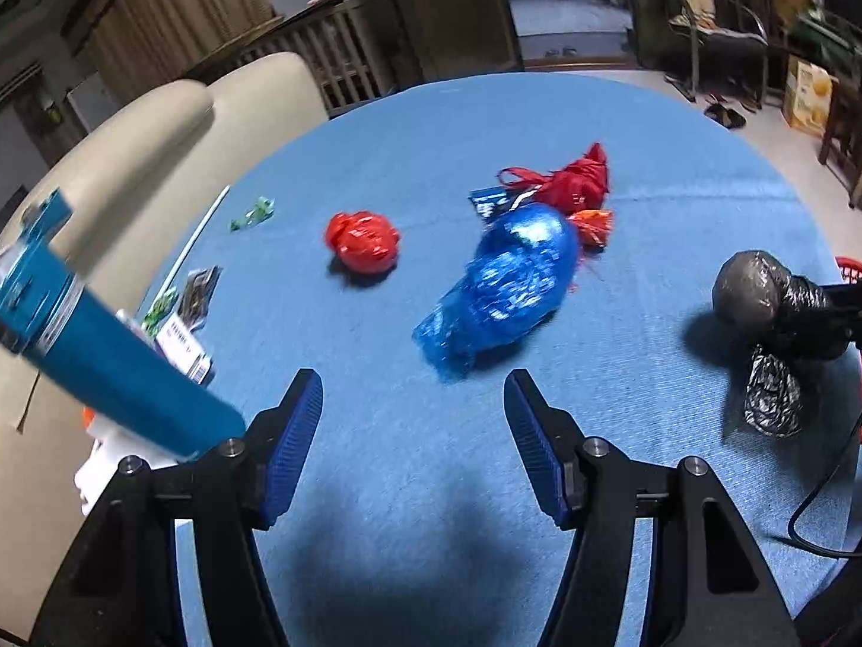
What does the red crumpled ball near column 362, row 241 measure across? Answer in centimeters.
6.3 cm
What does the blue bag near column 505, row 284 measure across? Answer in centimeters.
5.4 cm
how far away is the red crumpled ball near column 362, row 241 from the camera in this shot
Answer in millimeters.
284 mm
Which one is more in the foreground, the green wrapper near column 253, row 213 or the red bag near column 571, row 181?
the red bag
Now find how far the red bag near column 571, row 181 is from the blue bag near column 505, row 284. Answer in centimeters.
11.4 cm
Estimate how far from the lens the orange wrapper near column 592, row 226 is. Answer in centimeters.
24.5 cm
